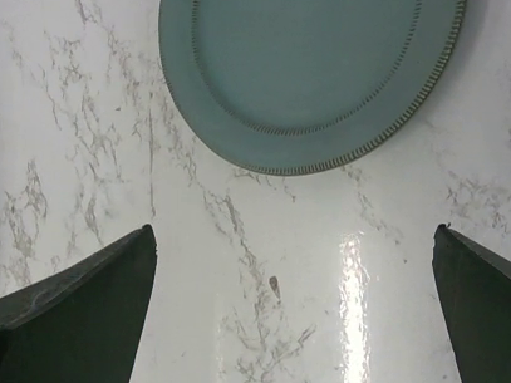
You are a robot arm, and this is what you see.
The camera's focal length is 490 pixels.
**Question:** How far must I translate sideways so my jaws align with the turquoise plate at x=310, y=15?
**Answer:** Right 11 millimetres

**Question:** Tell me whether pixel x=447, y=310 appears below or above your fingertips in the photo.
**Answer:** Below

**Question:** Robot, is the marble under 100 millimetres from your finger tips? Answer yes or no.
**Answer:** No

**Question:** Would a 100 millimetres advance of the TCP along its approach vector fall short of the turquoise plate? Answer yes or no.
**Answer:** Yes

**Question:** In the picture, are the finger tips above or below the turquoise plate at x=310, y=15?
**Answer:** Below

